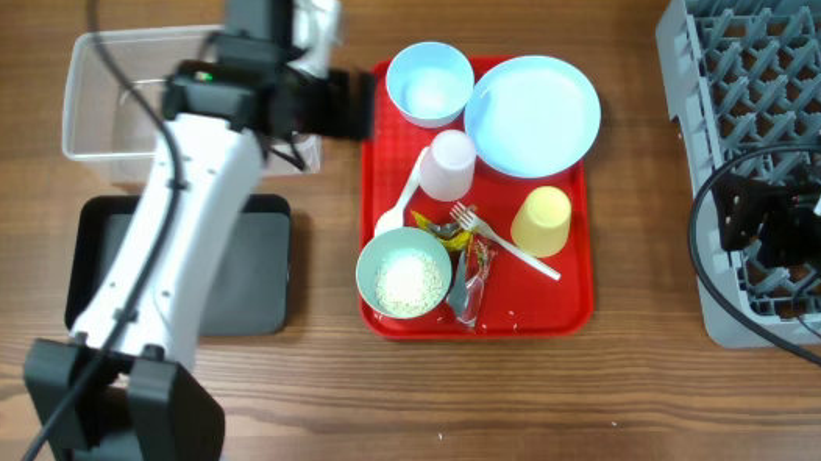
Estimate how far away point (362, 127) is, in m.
0.715
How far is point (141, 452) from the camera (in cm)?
45.7
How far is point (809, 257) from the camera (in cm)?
59.0
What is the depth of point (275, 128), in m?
0.548
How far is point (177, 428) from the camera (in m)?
0.430
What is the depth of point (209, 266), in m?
0.497
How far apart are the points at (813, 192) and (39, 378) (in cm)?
58.2
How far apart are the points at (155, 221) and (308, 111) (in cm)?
23.3
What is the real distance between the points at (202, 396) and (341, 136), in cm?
32.2
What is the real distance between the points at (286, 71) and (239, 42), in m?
0.073
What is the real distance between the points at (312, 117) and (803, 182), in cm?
47.5
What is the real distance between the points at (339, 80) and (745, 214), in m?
0.389
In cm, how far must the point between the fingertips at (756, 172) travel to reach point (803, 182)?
4.9
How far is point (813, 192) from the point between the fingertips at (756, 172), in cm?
9.4
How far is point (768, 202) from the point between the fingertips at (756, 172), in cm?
9.8
